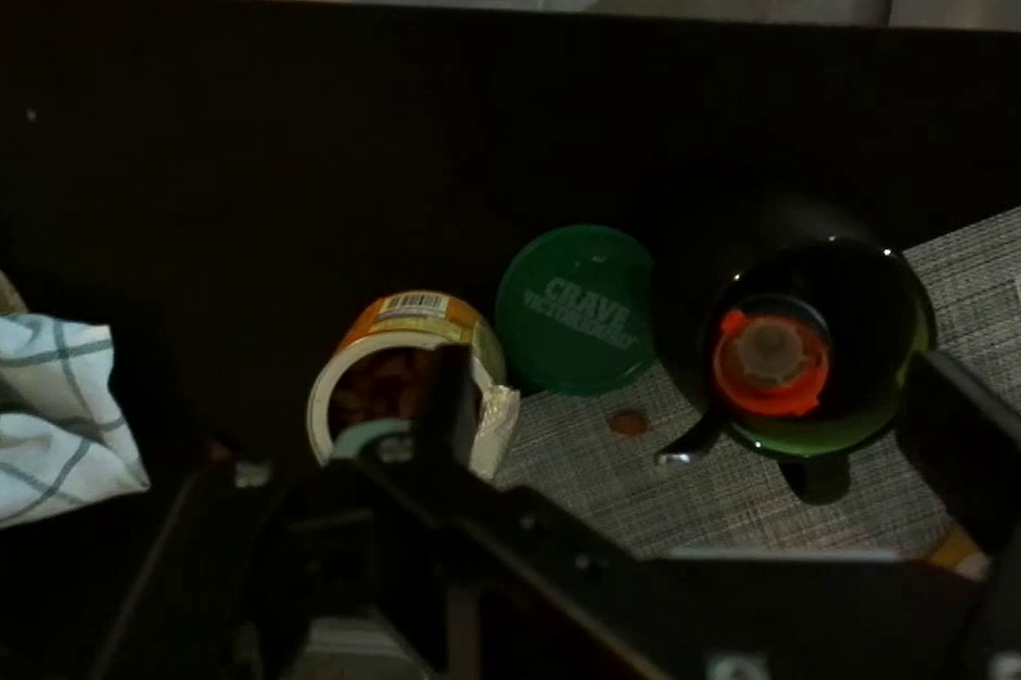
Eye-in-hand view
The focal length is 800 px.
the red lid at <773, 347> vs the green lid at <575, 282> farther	the green lid
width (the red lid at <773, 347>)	40 millimeters
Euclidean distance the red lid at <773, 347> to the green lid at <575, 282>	137 millimeters
